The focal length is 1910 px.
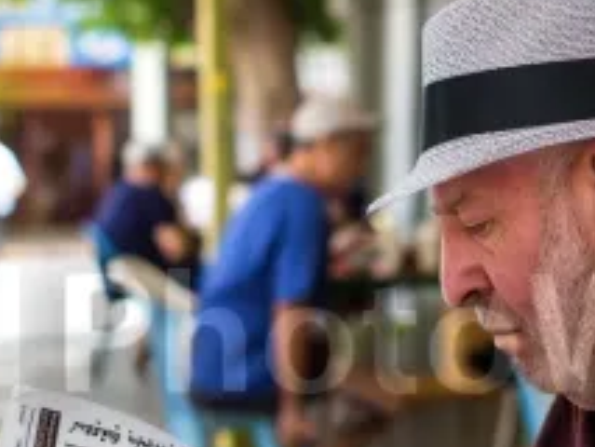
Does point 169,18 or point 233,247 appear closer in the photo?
point 233,247

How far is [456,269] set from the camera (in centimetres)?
177

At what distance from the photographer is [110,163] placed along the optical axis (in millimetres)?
39297

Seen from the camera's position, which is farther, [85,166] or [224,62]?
[85,166]

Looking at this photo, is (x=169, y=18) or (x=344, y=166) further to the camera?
(x=169, y=18)

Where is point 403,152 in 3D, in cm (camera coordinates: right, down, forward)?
(111, -74, 1998)

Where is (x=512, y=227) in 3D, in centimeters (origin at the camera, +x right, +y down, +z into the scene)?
(20, 0, 173)

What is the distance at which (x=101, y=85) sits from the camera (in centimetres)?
3895

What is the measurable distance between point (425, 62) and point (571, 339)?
295 mm

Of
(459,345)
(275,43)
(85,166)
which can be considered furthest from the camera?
(85,166)

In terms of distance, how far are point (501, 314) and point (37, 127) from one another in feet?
124

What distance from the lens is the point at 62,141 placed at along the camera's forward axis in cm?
3927

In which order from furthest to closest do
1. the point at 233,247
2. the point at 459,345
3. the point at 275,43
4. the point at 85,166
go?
the point at 85,166 > the point at 275,43 > the point at 459,345 > the point at 233,247

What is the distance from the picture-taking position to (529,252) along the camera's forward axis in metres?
1.73

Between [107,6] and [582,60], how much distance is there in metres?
13.6

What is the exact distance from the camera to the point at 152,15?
14.5 meters

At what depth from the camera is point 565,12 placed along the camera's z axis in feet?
5.67

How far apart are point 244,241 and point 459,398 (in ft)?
13.7

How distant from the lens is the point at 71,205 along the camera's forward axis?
3924 centimetres

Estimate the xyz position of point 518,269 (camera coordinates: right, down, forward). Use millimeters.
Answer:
(200, 42, 1732)

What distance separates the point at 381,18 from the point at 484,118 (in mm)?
19538

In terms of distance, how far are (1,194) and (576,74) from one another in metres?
19.3

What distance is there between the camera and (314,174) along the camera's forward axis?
6.57 meters
